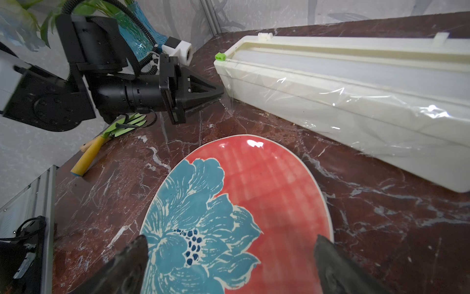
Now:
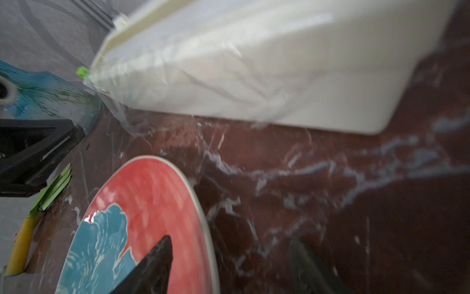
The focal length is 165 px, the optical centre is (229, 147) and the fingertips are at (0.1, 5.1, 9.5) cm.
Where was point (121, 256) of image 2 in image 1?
[216, 196]
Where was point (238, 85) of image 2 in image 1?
[386, 127]
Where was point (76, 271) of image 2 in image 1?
[170, 192]
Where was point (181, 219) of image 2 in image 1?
[289, 190]
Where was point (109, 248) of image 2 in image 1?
[202, 187]
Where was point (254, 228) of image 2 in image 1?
[346, 217]
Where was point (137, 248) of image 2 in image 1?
[235, 196]
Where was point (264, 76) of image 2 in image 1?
[414, 130]
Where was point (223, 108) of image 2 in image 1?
[343, 132]
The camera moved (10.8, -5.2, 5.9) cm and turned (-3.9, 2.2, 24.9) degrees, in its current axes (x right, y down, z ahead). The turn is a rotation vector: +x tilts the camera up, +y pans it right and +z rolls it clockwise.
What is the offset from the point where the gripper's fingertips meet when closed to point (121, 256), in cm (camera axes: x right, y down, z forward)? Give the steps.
In image 1: (216, 196)
Lens distortion: small
With the camera's turn undone = (216, 196) rotated by (3.9, -2.2, -24.9) degrees = (229, 187)
Parallax in x = 229 - 121 = 108 px
Pixels from centre = 229 - 229 = 0 px
Depth = (focal length · move right - pixels from centre · move ahead) / parallax = (165 · 10.8 - 0 · 5.9) / 108 = (1782 - 0) / 108 = 1782 / 108 = 16.5 cm
Right of the camera ≈ -10.8 cm
Down from the camera ≈ 10.1 cm
Offset = (right, down, depth) - fingertips = (-10.8, 10.1, 16.5) - (0.1, 5.1, 9.5) = (-10.9, 5.0, 7.0) cm
Would closing now pinch that exact spot? no
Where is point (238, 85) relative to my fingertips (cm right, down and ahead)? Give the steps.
In image 1: (386, 127)
Lens distortion: small
With the camera's turn undone = (386, 127) rotated by (3.9, -2.2, -24.9) degrees = (353, 54)
Parallax in x = 353 - 238 = 115 px
Pixels from centre = 353 - 229 = 124 px
Depth = (focal length · move right - pixels from centre · move ahead) / parallax = (165 · 10.8 - 124 · 5.9) / 115 = (1782 - 731.6) / 115 = 1050.4 / 115 = 9.1 cm
Right of the camera ≈ 0.5 cm
Down from the camera ≈ -3.2 cm
Offset = (right, down, depth) - fingertips = (0.5, -3.2, 9.1) - (0.1, 5.1, 9.5) = (0.4, -8.3, -0.4) cm
Would closing now pinch that exact spot? no
